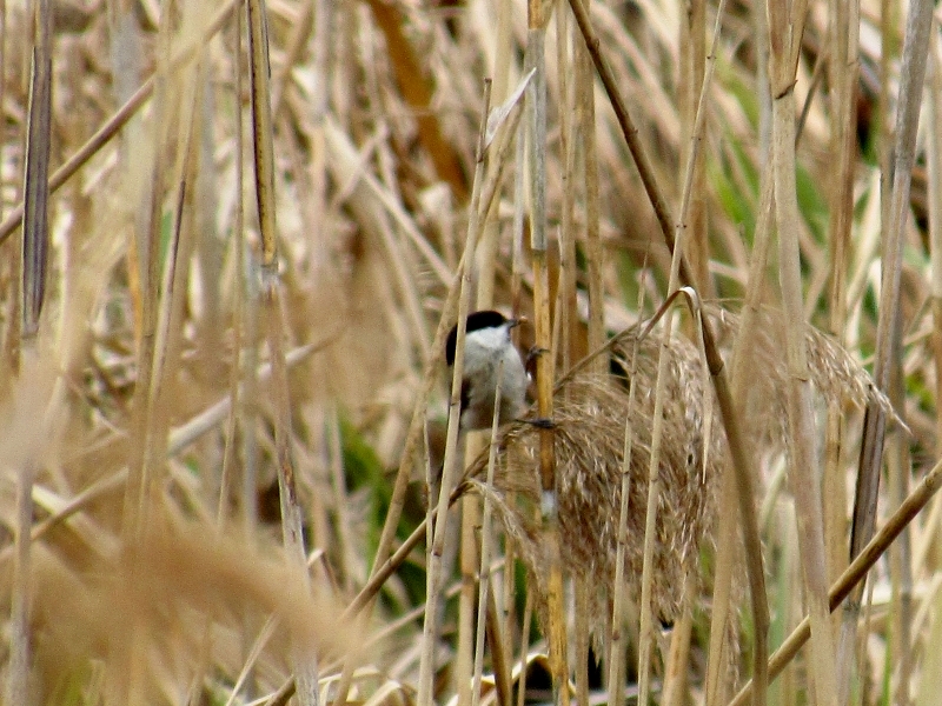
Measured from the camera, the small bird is 26.6 inches away.
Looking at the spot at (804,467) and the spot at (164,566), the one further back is the spot at (804,467).
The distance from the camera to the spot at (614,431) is 17.6 inches.
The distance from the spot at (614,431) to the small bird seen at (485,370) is 9.2 inches.
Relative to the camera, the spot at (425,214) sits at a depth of 32.2 inches.
